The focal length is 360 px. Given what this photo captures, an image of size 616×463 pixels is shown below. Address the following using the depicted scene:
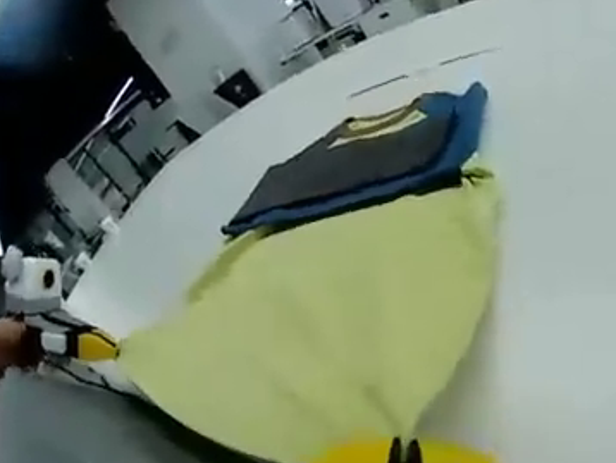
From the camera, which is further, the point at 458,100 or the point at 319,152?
the point at 319,152

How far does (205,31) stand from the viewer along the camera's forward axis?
266.4 cm

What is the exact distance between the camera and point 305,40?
2.55 meters

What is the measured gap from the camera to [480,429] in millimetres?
132

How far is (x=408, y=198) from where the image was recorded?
11.34 inches

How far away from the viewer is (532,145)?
0.25 metres

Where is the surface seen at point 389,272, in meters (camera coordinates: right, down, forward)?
(0.048, 0.025, 0.210)

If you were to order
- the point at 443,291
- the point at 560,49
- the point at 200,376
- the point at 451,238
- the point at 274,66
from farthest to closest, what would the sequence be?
the point at 274,66 → the point at 560,49 → the point at 200,376 → the point at 451,238 → the point at 443,291

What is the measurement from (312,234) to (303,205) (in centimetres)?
8.2

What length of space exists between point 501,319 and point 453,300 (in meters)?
0.03

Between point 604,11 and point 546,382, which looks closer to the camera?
point 546,382

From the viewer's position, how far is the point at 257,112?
1.17m

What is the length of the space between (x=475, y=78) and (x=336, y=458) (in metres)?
0.47

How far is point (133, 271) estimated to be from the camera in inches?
29.08

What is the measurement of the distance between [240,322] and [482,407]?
0.18 metres

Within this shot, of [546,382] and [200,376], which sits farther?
[200,376]

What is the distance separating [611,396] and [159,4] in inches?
141.94

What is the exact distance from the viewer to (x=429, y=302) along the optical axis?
177 mm

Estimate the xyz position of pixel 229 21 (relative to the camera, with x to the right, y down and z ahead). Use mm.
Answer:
(-752, -1737, 2635)

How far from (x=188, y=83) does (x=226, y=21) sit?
0.73m

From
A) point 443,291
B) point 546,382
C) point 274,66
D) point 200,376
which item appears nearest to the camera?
point 546,382

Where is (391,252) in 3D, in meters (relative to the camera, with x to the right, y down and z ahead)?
(0.053, 0.013, 0.226)

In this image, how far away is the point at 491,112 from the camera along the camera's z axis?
1.056 ft
